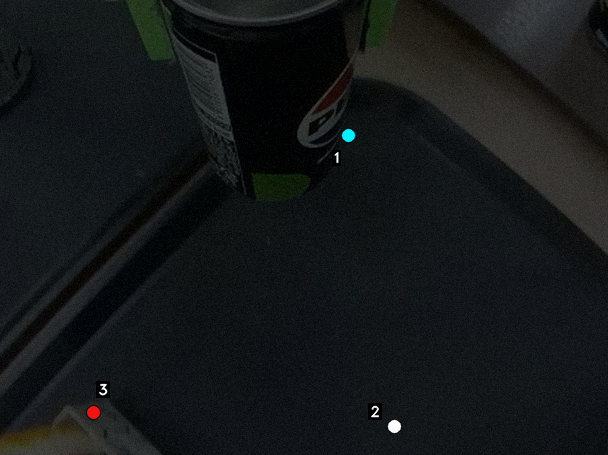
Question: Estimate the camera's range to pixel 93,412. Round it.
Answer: About 0.20m.

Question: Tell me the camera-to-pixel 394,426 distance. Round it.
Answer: About 0.23m.

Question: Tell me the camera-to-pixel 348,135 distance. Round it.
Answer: About 0.27m.

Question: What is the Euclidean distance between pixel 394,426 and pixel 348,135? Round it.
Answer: About 0.14m.

